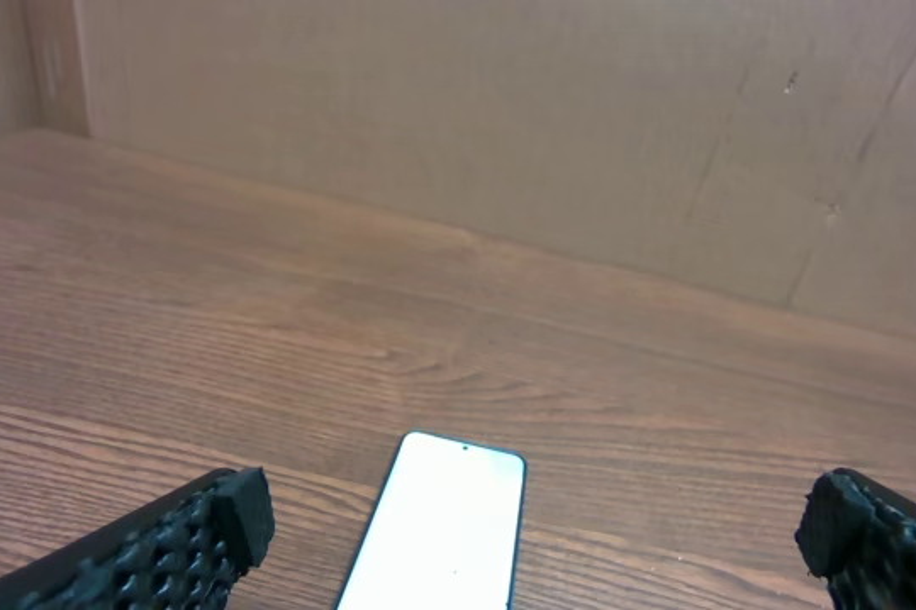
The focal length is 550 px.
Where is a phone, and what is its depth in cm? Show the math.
Pixel: (435, 561)
Opposite edges: (372, 519), (517, 538)
Apparent span = sqrt((517 - 372)^2 + (538 - 519)^2) = 146 px
Actual span ≈ 7.3 cm
Depth = focal length * actual span / apparent span = 550 * 7.3 / 146 = 27.5 cm
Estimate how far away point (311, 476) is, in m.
0.294
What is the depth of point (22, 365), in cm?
31.5
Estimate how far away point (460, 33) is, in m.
0.527
